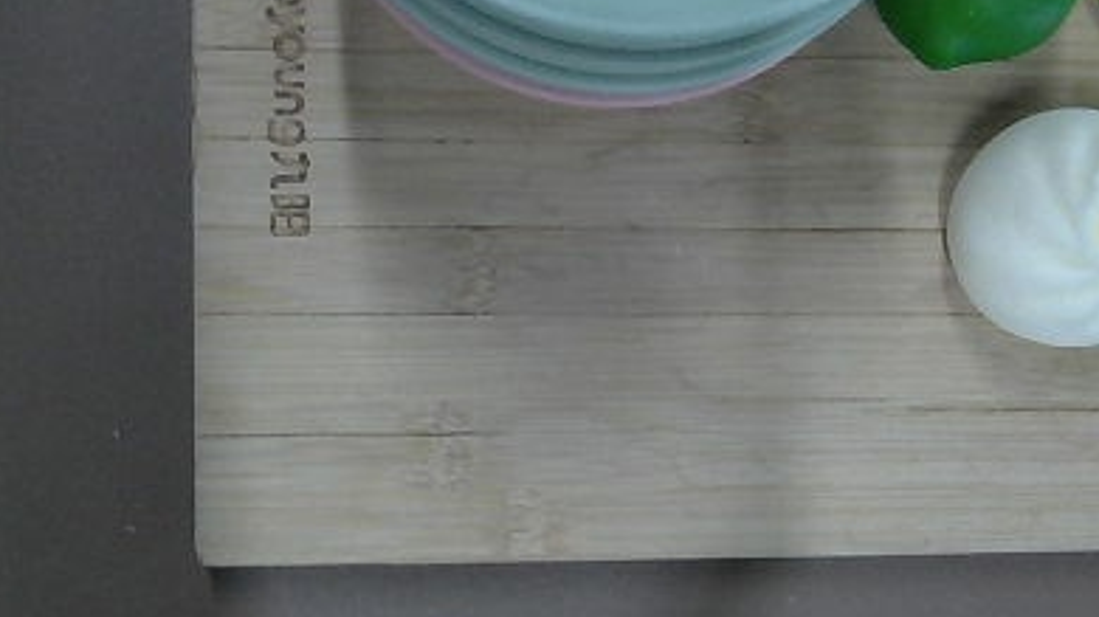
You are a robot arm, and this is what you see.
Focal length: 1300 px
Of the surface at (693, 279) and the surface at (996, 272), the surface at (996, 272) is higher.
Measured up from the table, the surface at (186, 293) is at 0.000 metres.
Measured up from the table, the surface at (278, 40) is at 0.016 metres.
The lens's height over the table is 0.350 metres.
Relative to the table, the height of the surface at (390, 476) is 0.015 metres.
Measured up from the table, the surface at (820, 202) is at 0.015 metres.
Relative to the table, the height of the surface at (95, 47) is 0.000 metres.
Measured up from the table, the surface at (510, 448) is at 0.015 metres.
